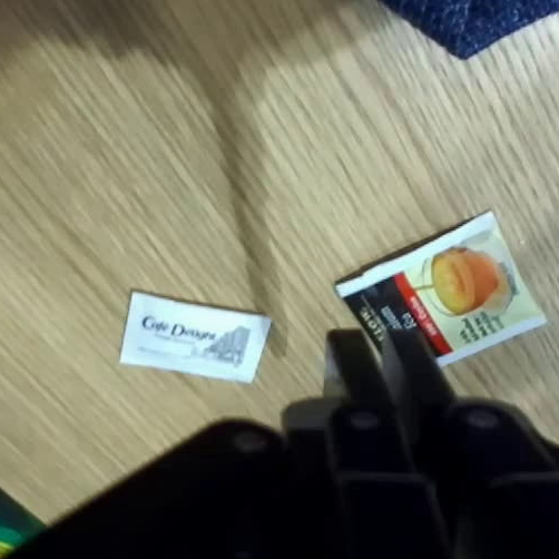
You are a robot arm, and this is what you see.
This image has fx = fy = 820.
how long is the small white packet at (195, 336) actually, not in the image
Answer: 5.8 cm.
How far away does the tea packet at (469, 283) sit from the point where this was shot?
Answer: 30.9 cm.
